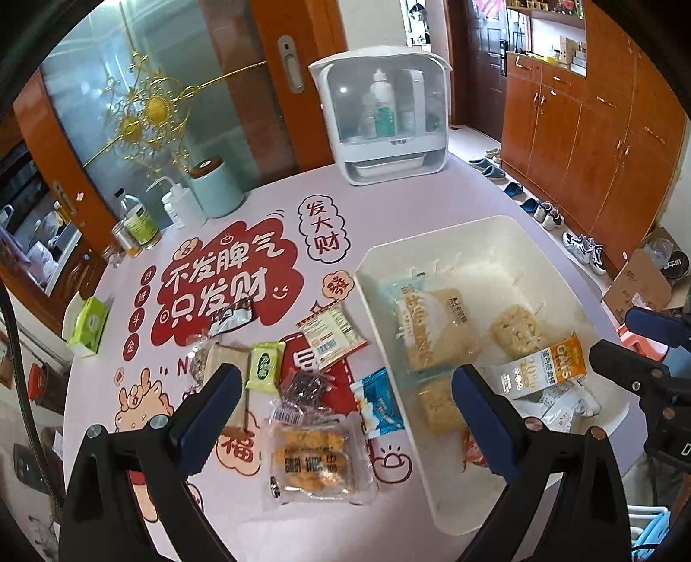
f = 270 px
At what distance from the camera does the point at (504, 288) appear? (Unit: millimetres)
340 mm
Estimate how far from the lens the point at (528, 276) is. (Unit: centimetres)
30.2 cm
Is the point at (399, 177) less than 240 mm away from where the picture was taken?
no
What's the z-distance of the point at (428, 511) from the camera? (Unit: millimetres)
199 mm
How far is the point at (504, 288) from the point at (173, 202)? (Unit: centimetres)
69.9 cm
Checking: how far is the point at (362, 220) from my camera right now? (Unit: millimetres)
480 mm
